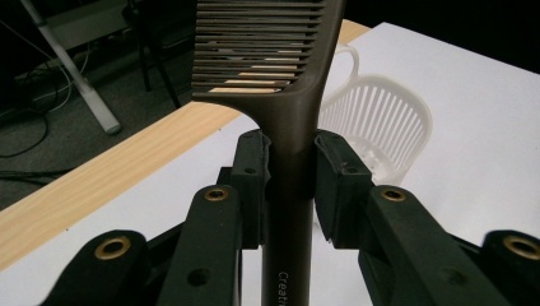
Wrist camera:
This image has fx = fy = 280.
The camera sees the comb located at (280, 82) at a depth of 10 centimetres.
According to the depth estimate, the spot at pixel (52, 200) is 33 centimetres from the camera.
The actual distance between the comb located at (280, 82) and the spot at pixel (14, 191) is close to 150 centimetres.
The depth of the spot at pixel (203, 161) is 33 centimetres.
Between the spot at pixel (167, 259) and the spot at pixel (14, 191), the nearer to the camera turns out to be the spot at pixel (167, 259).
